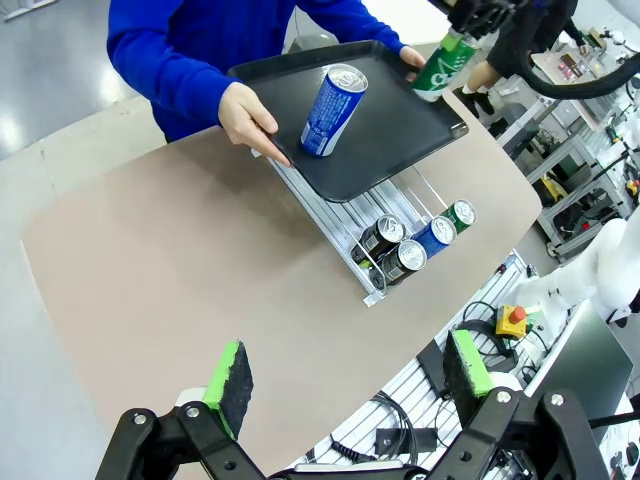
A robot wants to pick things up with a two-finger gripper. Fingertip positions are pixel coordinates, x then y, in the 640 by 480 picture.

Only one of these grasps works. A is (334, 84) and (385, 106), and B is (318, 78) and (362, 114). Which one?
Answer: B

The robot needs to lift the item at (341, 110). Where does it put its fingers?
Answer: [[313, 84], [366, 105]]

